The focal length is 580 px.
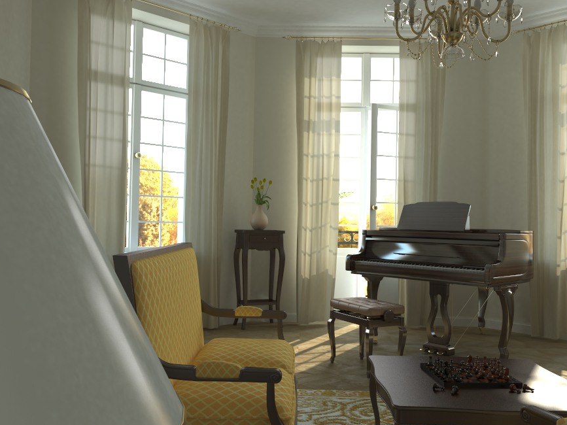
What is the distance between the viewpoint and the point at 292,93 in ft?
23.4

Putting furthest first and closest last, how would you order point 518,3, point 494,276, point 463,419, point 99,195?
1. point 518,3
2. point 99,195
3. point 494,276
4. point 463,419

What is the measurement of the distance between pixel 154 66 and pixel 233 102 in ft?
3.27

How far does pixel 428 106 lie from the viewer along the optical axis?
6890 mm

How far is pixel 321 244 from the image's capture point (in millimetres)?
6954

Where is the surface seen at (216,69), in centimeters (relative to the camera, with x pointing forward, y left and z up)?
(649, 75, 160)

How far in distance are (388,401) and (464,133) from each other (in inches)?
203

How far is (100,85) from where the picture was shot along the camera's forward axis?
5584mm

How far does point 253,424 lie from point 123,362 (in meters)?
1.96

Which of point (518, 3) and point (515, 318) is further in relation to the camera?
point (515, 318)

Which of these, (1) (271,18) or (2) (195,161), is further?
(1) (271,18)

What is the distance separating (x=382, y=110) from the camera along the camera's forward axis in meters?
7.17

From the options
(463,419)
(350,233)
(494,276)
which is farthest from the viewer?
(350,233)

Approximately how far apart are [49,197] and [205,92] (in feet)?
20.8

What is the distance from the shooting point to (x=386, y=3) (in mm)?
6255

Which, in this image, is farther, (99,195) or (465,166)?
(465,166)

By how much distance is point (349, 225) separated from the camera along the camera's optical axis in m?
7.38

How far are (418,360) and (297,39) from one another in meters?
5.01

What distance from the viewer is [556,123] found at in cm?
625

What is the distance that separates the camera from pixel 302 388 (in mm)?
4255

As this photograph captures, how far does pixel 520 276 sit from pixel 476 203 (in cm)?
217

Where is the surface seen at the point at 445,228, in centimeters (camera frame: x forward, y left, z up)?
(528, -147, -15)

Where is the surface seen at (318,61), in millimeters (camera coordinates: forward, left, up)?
(6941, -415, 1807)
